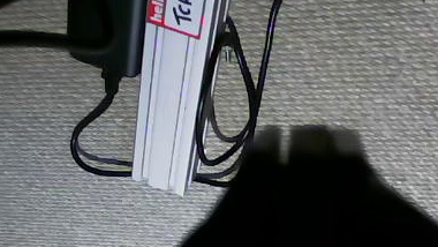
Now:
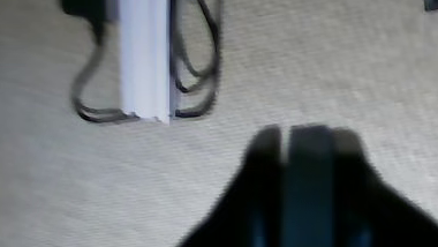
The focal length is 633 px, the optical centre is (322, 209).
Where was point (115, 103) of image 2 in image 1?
[123, 155]
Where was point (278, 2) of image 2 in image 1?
[337, 77]
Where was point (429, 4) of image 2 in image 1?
out of view
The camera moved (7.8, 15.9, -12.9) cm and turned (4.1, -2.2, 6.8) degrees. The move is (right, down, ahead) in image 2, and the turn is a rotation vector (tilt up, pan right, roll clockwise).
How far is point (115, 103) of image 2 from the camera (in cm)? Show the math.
Same point in image 1: (123, 155)
Lens distortion: small
Corrected for the turn = (123, 155) rotated by (-4.1, 2.2, -6.8) degrees = (148, 223)
Disparity in y = 223 − 103 = 120 px
Pixels from centre = 223 − 209 = 14 px
Depth = (focal length × move down − pixels from centre × move ahead) ÷ disparity = (633 × 15.9 − 14 × (-12.9)) ÷ 120 = (10064.7 − (-180.6)) ÷ 120 = 10245.3 ÷ 120 = 85.4 cm
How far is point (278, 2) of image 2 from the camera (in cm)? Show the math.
Same point in image 1: (337, 77)
Lens distortion: small
Corrected for the turn = (337, 77) rotated by (-4.1, 2.2, -6.8) degrees = (348, 121)
Disparity in y = 121 − 2 = 119 px
Pixels from centre = 121 − 209 = -88 px
Depth = (focal length × move down − pixels from centre × move ahead) ÷ disparity = (633 × 15.9 − (-88) × (-12.9)) ÷ 119 = (10064.7 − 1135.2) ÷ 119 = 8929.5 ÷ 119 = 75.0 cm
